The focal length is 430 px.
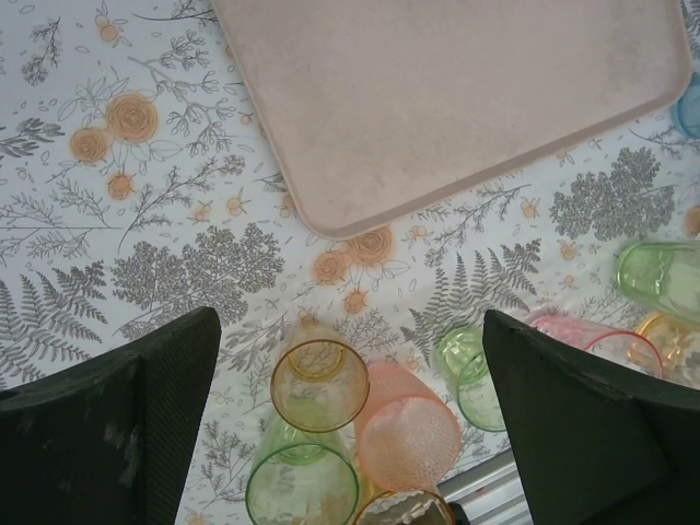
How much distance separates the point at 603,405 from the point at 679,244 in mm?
375

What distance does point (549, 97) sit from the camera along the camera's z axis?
0.382 metres

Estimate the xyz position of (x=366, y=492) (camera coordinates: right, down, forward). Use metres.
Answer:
(0.016, 0.174, 0.323)

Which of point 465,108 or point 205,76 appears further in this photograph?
point 465,108

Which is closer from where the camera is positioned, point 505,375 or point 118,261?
point 505,375

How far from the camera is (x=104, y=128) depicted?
343 millimetres

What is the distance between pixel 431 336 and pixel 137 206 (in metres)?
0.285

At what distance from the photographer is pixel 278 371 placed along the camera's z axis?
326mm

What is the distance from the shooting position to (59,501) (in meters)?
0.071

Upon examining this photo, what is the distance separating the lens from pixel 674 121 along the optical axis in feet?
1.326

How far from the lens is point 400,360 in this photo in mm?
405

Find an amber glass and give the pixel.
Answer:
(319,383)

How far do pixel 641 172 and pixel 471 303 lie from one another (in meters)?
0.207

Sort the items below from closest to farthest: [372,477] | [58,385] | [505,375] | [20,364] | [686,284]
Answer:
[58,385] → [505,375] → [372,477] → [686,284] → [20,364]

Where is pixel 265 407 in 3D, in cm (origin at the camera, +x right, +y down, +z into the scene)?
(-7.5, 13.3, 39.5)

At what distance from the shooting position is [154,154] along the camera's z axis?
1.151ft

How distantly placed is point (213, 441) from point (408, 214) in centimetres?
27.4

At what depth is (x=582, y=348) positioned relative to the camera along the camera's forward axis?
1.073ft
